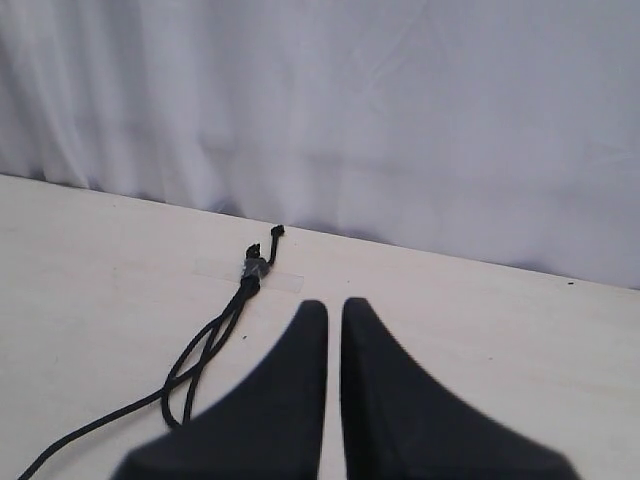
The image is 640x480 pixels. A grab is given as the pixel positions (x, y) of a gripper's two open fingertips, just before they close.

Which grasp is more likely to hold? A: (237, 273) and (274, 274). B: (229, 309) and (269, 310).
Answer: A

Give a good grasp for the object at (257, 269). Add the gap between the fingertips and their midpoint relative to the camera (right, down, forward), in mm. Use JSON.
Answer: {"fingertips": [[235, 273], [276, 275]], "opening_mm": 50, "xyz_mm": [-79, 69, 615]}

